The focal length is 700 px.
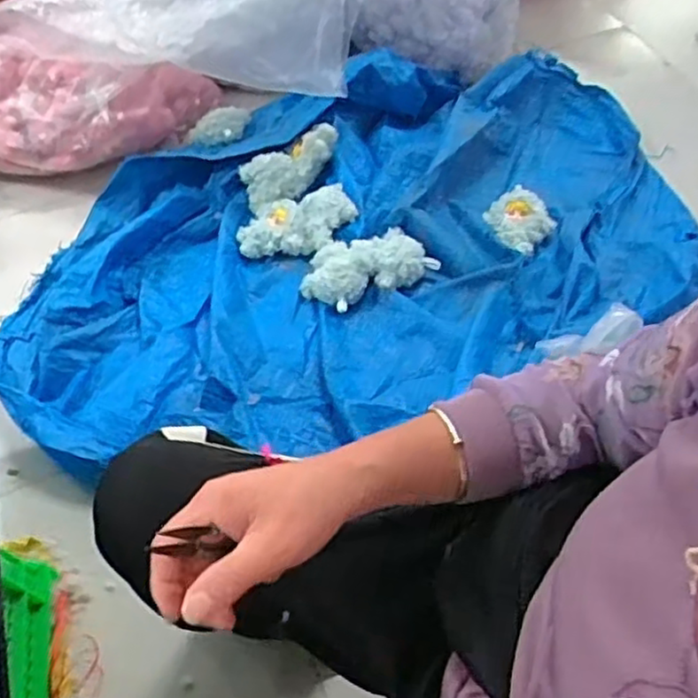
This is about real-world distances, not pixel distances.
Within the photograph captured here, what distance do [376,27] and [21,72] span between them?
0.677m

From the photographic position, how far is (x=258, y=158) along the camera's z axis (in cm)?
134.6

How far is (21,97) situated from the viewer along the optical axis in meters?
1.309

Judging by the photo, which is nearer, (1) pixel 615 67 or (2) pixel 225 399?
(2) pixel 225 399

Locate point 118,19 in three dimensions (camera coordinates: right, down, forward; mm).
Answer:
(-385, -550, 1169)

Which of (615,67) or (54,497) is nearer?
(54,497)

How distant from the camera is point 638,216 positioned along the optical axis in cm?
124.2

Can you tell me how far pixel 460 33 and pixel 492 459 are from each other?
114.2cm

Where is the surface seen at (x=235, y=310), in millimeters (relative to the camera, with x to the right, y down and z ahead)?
(-194, -66, 1196)

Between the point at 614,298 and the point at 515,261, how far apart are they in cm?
17.2

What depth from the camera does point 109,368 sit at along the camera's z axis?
1147mm

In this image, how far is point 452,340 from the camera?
1.164m

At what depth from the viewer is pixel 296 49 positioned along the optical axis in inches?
46.11

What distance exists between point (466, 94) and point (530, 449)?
107.7 centimetres

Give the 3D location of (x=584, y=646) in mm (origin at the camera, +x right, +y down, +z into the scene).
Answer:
(114, 145, 341)

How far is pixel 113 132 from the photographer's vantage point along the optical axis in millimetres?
1334

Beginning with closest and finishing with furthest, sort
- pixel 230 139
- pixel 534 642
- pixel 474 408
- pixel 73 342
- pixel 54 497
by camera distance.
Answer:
pixel 534 642 → pixel 474 408 → pixel 54 497 → pixel 73 342 → pixel 230 139

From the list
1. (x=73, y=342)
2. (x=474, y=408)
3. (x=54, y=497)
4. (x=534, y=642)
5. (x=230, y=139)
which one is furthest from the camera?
(x=230, y=139)

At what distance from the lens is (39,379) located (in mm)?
1107

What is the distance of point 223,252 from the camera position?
125.2cm

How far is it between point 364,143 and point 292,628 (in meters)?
1.035

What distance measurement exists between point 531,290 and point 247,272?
497 millimetres

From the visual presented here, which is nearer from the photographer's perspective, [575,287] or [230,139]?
[575,287]
